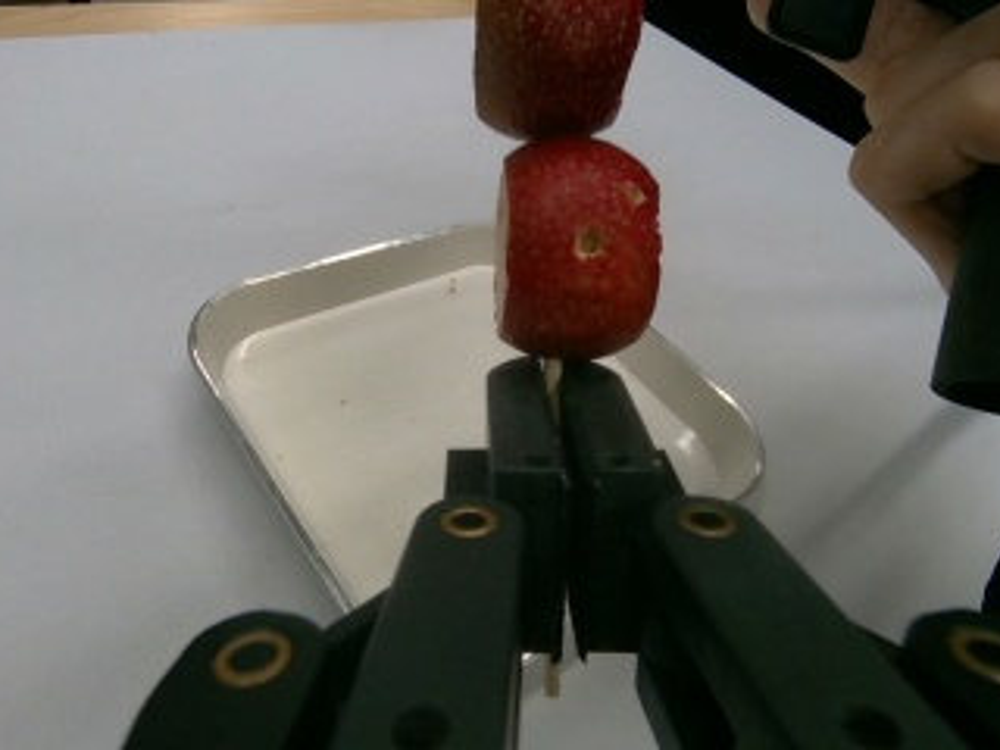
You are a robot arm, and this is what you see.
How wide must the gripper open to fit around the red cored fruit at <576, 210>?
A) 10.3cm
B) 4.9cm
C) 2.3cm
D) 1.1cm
C) 2.3cm

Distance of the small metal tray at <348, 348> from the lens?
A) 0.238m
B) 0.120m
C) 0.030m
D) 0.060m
A) 0.238m

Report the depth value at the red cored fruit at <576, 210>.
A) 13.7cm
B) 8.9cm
B) 8.9cm

